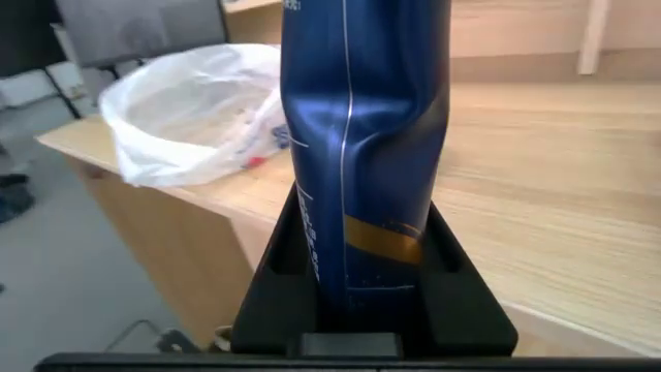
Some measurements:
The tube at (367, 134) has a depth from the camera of 2.3 inches.
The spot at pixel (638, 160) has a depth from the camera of 11.2 inches.
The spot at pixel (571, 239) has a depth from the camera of 9.4 inches.
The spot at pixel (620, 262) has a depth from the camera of 8.4 inches.
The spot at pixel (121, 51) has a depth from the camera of 37.0 inches.
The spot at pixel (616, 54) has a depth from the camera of 18.3 inches.
